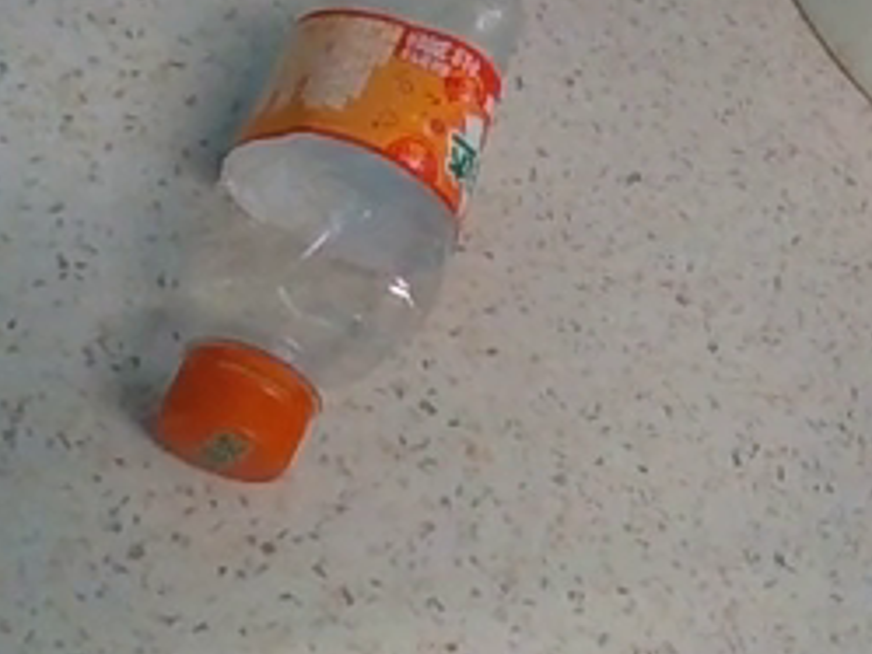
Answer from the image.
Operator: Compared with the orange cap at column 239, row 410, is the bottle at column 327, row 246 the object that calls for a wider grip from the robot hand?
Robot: Yes.
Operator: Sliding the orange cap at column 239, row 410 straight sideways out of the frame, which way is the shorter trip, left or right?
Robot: Left.
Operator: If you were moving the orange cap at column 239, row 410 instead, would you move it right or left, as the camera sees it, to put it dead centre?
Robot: Right.
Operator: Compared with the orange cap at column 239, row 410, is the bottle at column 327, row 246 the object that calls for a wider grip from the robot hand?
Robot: Yes.
